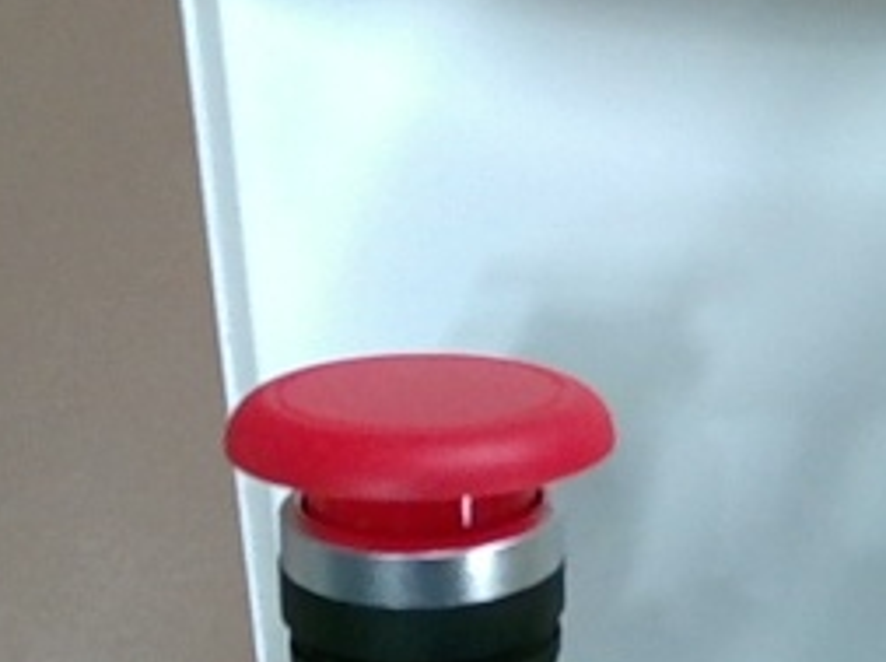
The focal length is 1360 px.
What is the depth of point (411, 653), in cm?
13.1
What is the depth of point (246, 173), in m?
0.204
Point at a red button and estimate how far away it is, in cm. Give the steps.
Position in the image: (407, 450)
Endpoints: (229, 451), (611, 451)
Apparent size = 611 - 229 = 382 px
True size ≈ 3.8 cm
Depth = focal length * true size / apparent size = 1360 * 3.8 / 382 = 13.5 cm
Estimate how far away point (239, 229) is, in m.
0.207
